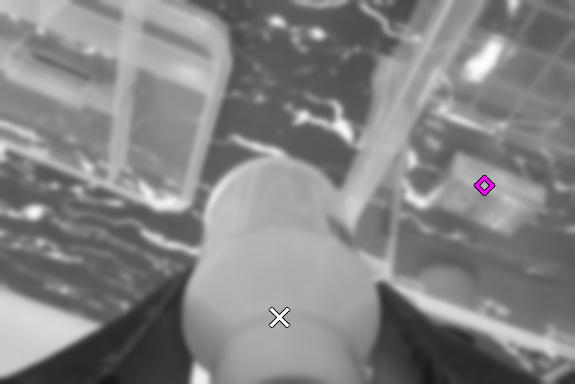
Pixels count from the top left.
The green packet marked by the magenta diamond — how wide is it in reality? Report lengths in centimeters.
3.7
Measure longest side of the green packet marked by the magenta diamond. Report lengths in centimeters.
6.0
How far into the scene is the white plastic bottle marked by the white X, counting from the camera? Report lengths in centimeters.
10.2
